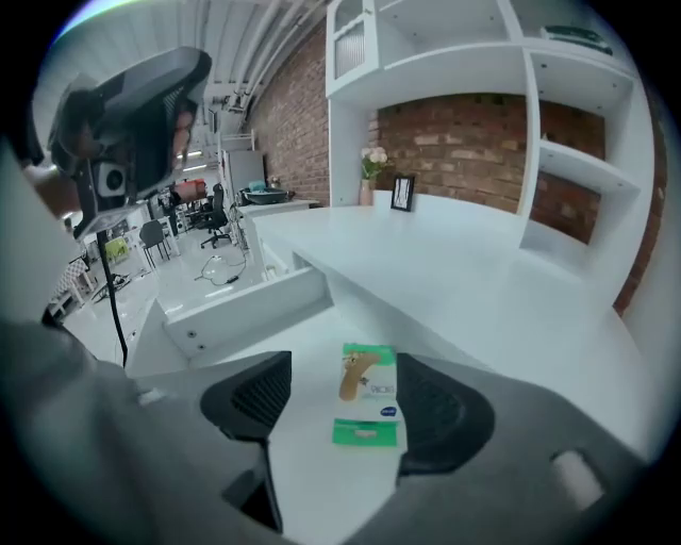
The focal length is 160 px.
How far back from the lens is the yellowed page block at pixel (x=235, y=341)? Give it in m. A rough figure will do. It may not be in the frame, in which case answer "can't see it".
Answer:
can't see it
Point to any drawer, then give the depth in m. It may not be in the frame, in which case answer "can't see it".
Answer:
(x=245, y=303), 0.2 m
